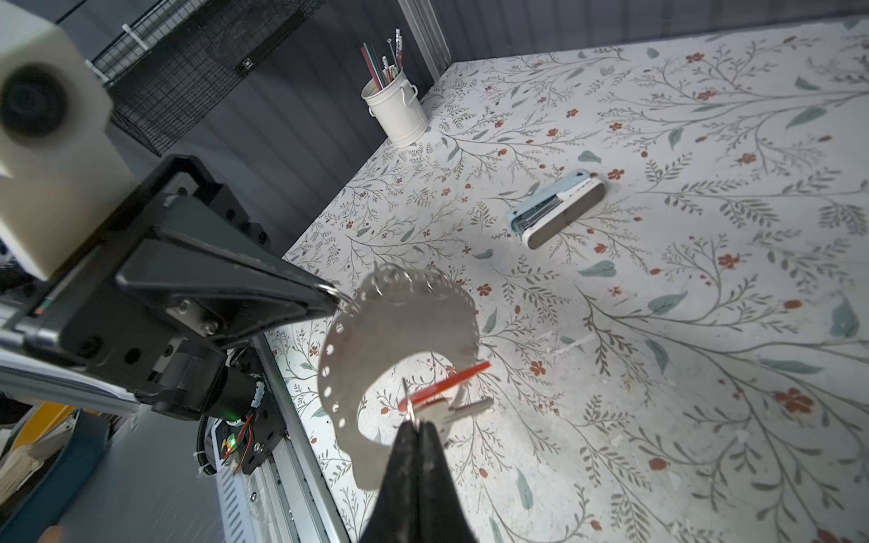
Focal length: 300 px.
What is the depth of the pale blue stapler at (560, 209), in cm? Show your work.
Physical span ≈ 5.1 cm
Opposite edges: (543, 187), (570, 223)
Span in pixels = √((570 − 543)² + (223 − 187)²) = 45 px
Depth = focal length × physical span ÷ span in pixels = 300 × 5.1 ÷ 45 = 34.0 cm
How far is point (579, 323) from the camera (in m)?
0.295
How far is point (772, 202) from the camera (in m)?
0.268
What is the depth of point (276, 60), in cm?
59.6
